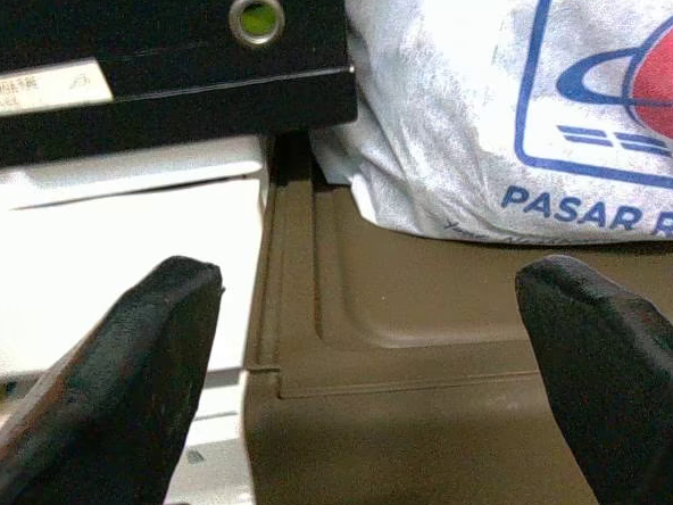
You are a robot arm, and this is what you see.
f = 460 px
Q1. What distance separates point (105, 80) from the camera?
A1. 23.8 cm

Q2. What distance separates point (144, 27) from the camera?
A2. 22.4 cm

Q3. What distance separates point (443, 148) from the camera?
A3. 26.0 cm

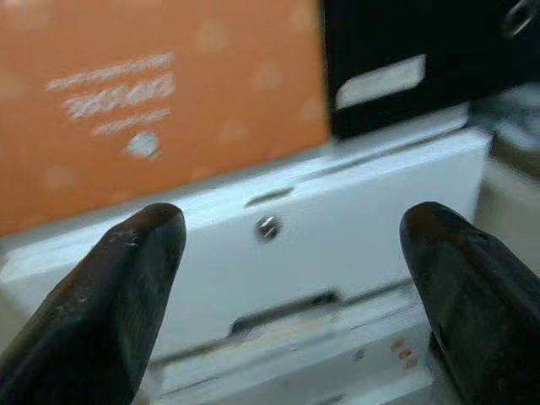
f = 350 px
Q4. What distance separates point (337, 78) from the camera?
A4. 25.8 cm

Q5. What distance separates point (410, 229) from the camera?
A5. 9.4 cm

Q6. What distance separates point (357, 221) from the camera?
A6. 32.2 cm

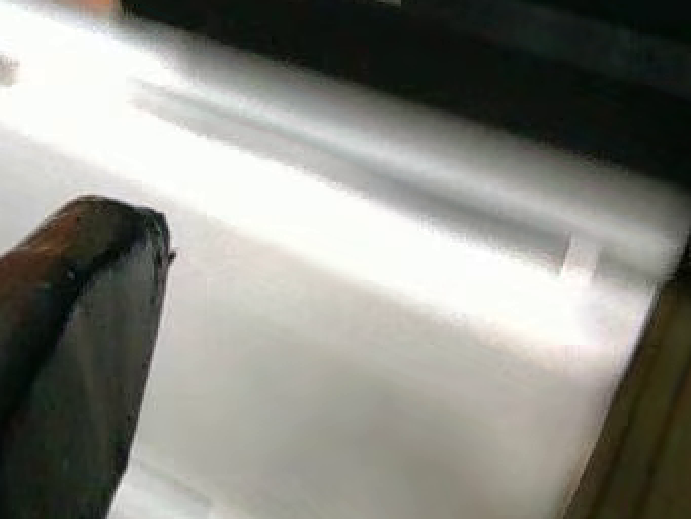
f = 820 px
Q7. What distance separates point (128, 120) from the camera?
A7. 20.9 cm

Q8. What distance separates point (538, 138) from the camera?
A8. 16.2 cm

Q9. What distance separates point (408, 481) from the camera?
A9. 22.5 cm

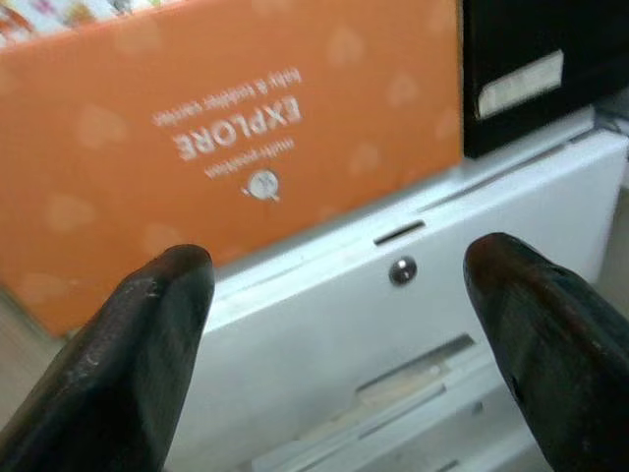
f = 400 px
Q10. What distance separates point (207, 263) from the camera?
A10. 9.8 cm

Q11. What distance separates point (430, 248) from the camera?
A11. 31.0 cm

Q12. What distance separates point (244, 57) from the camera?
A12. 21.4 cm

